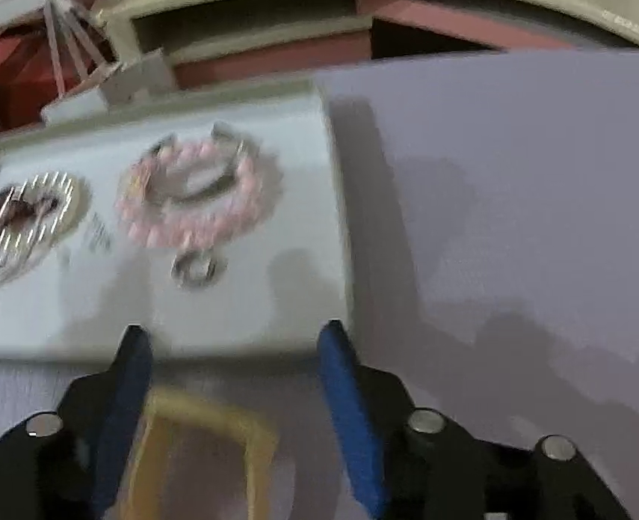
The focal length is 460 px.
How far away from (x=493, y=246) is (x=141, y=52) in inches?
22.23

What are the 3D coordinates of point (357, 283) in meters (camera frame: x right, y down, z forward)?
(0.018, 0.011, 0.220)

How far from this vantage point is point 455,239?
0.757 feet

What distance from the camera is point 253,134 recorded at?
11.51 inches

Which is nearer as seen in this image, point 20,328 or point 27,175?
point 20,328

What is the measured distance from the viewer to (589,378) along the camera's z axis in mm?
178

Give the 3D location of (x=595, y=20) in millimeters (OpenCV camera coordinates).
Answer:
(351, -271, 432)

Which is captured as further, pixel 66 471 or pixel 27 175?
pixel 27 175

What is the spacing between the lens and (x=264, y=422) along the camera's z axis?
0.599 feet

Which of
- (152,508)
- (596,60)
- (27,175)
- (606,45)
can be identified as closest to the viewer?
(152,508)

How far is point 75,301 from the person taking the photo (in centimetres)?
22.5

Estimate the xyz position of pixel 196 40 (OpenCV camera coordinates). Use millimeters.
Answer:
(-175, -325, 612)

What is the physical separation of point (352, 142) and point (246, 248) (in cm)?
10.0

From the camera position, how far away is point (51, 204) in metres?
0.271

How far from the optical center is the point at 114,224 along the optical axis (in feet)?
0.842

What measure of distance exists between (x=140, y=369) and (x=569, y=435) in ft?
0.554

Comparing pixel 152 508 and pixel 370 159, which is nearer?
pixel 152 508

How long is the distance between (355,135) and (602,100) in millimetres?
201

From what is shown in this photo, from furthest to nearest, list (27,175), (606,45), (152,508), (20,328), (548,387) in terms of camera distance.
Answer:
(606,45) > (27,175) > (20,328) > (548,387) > (152,508)

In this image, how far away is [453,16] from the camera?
21.34 inches

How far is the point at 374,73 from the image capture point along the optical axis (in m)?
0.328

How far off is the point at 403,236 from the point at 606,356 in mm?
121

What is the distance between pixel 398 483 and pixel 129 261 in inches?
8.15
